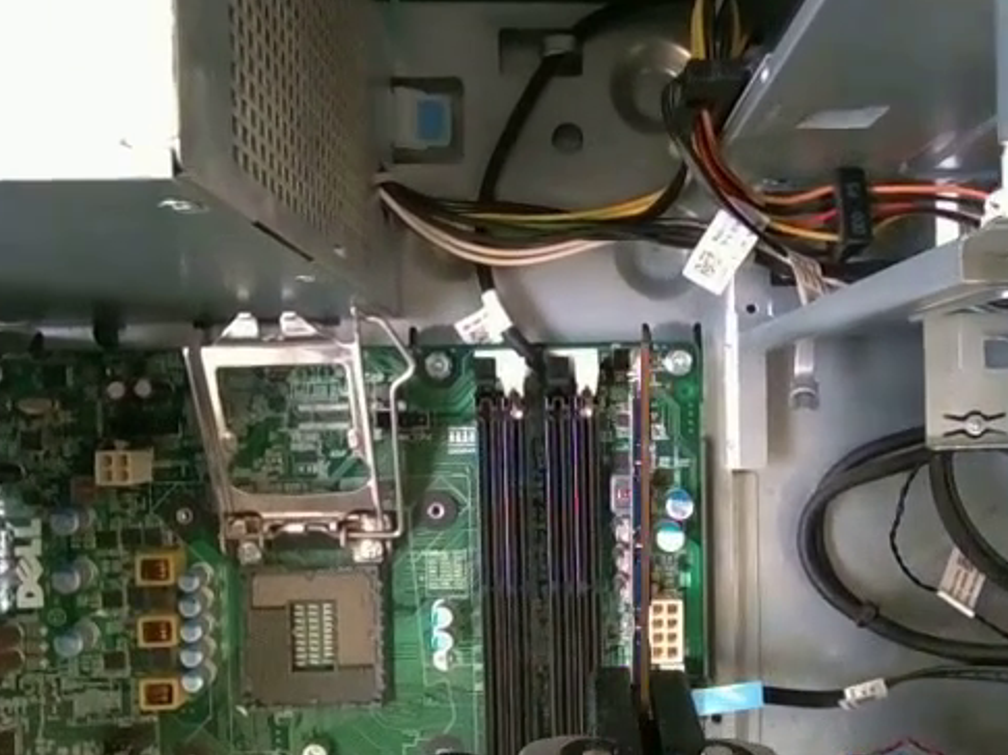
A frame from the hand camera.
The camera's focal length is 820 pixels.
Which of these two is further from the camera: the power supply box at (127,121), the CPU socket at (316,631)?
Of the pair the power supply box at (127,121) and the CPU socket at (316,631), the one farther out is the CPU socket.

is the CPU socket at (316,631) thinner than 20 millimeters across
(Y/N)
N.

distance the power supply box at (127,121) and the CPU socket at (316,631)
A string stretched from the power supply box at (127,121) to the CPU socket at (316,631) would measure 17.4 centimeters.

